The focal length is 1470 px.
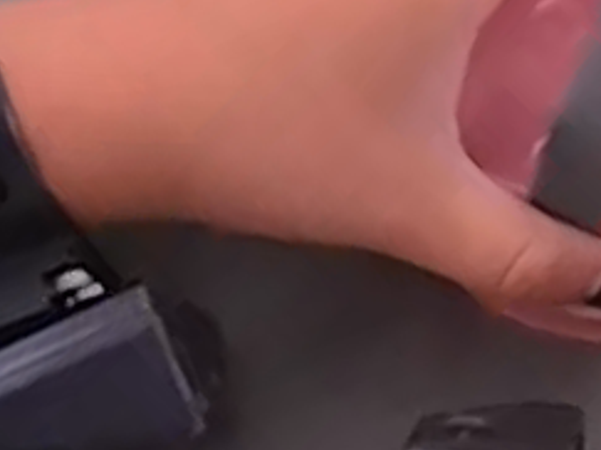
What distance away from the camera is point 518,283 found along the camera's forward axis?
10.65 inches

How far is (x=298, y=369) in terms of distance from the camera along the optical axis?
0.31 metres

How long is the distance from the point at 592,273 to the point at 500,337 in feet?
0.15

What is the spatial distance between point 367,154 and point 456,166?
0.02m

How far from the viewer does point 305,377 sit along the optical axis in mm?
312

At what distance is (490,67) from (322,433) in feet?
0.28

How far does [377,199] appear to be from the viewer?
0.880 feet

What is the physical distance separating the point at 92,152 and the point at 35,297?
0.105 ft

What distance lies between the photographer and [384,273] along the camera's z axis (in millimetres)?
309

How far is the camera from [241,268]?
0.30 meters

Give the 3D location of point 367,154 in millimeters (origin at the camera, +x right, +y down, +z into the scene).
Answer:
(12, -13, 269)

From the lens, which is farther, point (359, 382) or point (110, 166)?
point (359, 382)

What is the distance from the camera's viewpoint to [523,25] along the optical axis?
0.994 ft

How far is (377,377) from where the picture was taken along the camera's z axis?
1.030 ft

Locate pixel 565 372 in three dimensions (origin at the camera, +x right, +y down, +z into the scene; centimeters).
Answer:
(5.7, 3.1, 31.5)

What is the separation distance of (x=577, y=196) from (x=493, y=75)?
0.04 meters

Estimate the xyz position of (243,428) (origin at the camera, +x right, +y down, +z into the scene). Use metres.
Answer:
(-0.012, 0.043, 0.311)

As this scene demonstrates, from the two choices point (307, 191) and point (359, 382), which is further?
point (359, 382)

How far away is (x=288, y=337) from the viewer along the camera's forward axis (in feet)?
1.01
